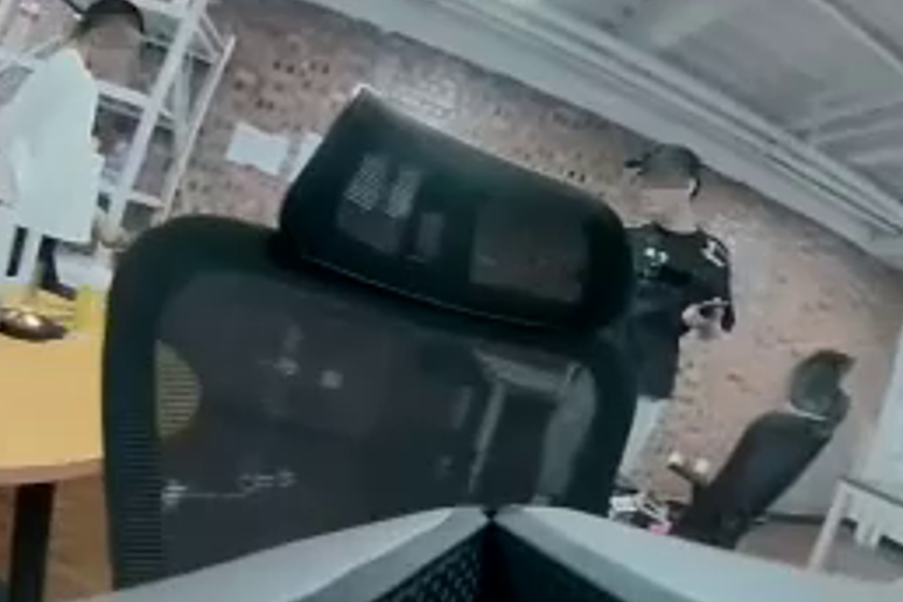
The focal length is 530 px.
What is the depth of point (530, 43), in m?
2.871
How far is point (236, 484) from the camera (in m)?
0.338
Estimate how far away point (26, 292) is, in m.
0.895
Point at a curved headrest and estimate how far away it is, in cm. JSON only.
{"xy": [397, 204], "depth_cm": 40.9}
